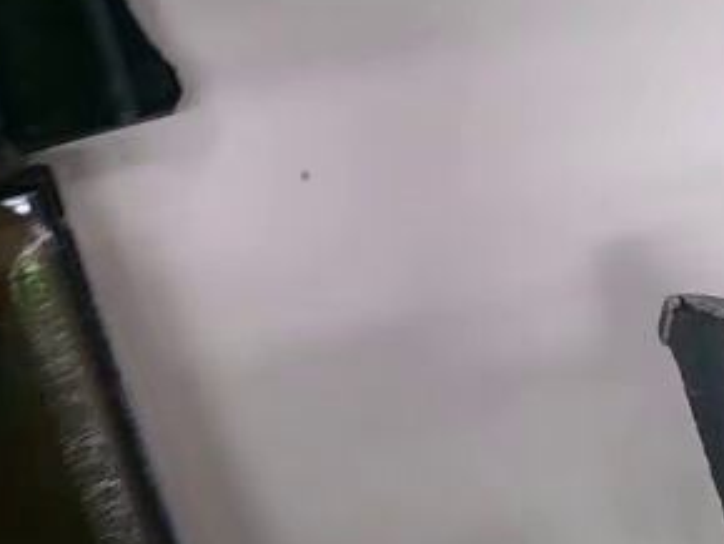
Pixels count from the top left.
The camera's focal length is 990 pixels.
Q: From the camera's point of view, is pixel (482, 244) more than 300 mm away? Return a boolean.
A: False
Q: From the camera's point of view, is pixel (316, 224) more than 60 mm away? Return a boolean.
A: True
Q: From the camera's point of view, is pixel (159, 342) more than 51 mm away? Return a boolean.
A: True
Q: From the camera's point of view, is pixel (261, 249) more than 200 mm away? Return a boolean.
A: False
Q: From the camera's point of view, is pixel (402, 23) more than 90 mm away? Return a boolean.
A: True
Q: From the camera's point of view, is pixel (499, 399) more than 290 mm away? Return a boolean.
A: False
